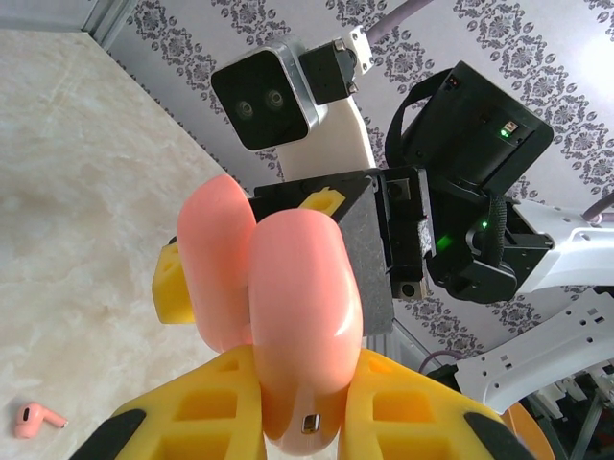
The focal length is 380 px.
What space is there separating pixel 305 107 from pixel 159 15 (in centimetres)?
63.4

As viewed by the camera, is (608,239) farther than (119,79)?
No

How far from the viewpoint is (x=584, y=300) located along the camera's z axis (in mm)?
398

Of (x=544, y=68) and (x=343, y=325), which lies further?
(x=544, y=68)

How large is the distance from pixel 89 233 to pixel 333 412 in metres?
0.386

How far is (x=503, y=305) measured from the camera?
0.769m

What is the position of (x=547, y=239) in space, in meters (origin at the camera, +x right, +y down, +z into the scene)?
(0.176, 0.004, 0.266)

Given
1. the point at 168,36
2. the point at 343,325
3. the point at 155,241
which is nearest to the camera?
the point at 343,325

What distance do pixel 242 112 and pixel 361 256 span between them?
0.093 meters

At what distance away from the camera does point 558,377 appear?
1.337ft

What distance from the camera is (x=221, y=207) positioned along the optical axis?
84mm

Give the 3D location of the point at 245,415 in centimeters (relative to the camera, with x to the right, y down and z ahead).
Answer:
(-0.9, 2.9, 6.0)

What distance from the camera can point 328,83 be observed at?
0.540 ft

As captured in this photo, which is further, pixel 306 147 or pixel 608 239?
pixel 608 239

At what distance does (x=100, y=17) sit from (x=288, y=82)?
0.666m

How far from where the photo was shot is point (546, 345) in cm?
41.1

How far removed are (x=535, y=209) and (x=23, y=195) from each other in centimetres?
45.3

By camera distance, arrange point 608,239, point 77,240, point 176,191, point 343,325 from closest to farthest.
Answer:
point 343,325 → point 608,239 → point 77,240 → point 176,191

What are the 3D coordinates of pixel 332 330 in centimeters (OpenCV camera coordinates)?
(0.5, 1.6, 6.2)

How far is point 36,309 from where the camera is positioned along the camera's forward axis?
303 millimetres

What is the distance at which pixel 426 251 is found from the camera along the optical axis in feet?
0.559

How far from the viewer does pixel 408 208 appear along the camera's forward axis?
169mm

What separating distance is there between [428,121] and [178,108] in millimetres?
612
